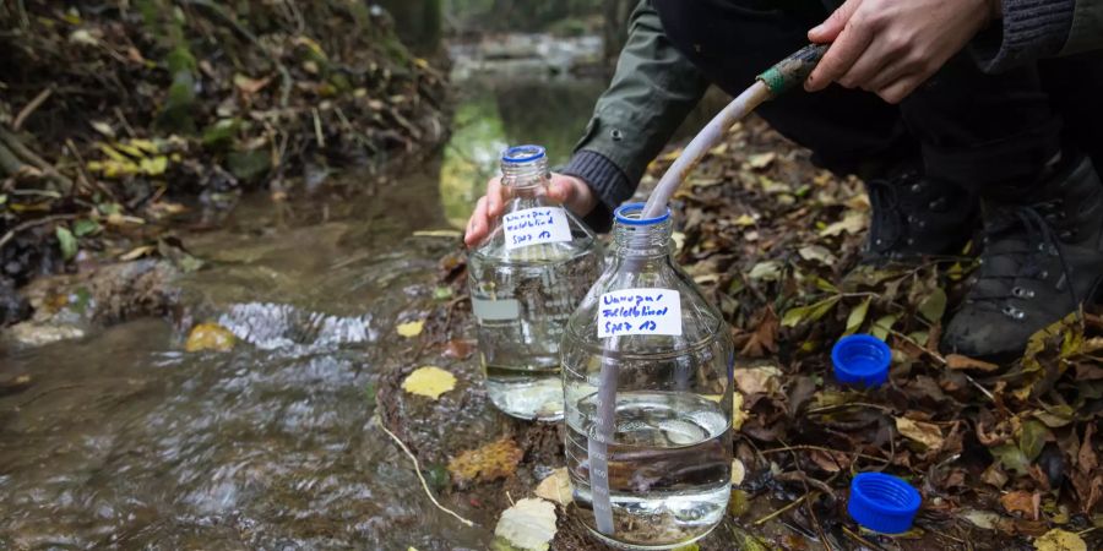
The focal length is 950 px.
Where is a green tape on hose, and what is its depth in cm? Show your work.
Position in the image: (792, 69)
Opposite edges: (766, 87), (827, 44)
Size in pixels = √((827 - 766)² + (87 - 44)²) = 75 px
Physical size ≈ 4.9 cm
Distance from the camera = focal length × physical size / size in pixels = 950 × 4.9 / 75 = 62.1 cm
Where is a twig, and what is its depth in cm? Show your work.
Position in the image: (818, 449)
Opposite edges: (762, 449), (884, 458)
Size in pixels = √((884 - 762)² + (458 - 449)²) = 122 px
Physical size ≈ 9.4 cm
Distance from the camera = focal length × physical size / size in pixels = 950 × 9.4 / 122 = 73.2 cm
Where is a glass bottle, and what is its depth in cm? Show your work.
Position in the image: (530, 288)
Opposite edges: (522, 418), (537, 146)
Size in pixels = √((537 - 522)² + (418 - 146)²) = 272 px
Physical size ≈ 23.6 cm
Distance from the camera = focal length × physical size / size in pixels = 950 × 23.6 / 272 = 82.4 cm
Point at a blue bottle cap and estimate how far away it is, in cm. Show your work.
Position in the image: (883, 502)
Opposite edges: (851, 491), (914, 514)
Size in pixels = √((914 - 851)² + (514 - 491)²) = 67 px
Physical size ≈ 4.8 cm
Distance from the camera = focal length × physical size / size in pixels = 950 × 4.8 / 67 = 68.1 cm
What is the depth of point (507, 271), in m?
0.820
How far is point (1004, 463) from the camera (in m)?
0.723
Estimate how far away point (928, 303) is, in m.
0.867
